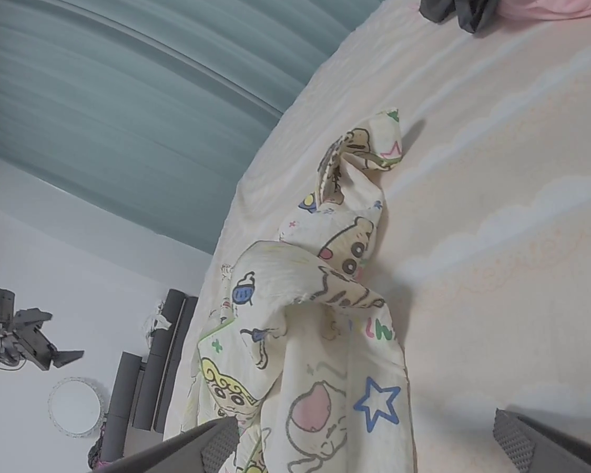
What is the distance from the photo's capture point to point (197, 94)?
58.85 inches

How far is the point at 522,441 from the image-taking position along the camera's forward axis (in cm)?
4.6

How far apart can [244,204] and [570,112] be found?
0.832 meters

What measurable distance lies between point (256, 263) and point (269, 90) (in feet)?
4.981

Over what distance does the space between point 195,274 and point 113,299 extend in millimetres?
791

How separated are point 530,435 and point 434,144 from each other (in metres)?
0.179

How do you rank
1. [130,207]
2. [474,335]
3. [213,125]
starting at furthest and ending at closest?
[130,207] → [213,125] → [474,335]

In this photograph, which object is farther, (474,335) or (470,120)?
(470,120)

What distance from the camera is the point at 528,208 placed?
91 millimetres

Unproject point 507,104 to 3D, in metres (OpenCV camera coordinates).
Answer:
(0.119, -0.085, 0.125)

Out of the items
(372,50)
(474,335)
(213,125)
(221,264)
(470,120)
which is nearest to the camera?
(474,335)

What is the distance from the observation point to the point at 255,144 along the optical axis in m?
1.707

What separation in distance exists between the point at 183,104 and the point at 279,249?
5.657 ft

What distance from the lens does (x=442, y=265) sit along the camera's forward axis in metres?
0.121

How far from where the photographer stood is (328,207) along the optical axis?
8.60 inches

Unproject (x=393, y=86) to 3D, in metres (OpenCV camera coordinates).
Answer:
(0.104, -0.177, 0.286)

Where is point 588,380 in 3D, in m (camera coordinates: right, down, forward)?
(0.087, 0.041, 0.044)

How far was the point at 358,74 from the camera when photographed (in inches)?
17.60

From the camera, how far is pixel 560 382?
5.1 cm

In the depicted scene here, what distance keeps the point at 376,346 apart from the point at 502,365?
6.8 cm

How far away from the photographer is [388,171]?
0.210 m

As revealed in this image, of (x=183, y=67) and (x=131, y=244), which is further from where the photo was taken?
(x=131, y=244)

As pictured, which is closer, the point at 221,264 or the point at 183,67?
the point at 221,264
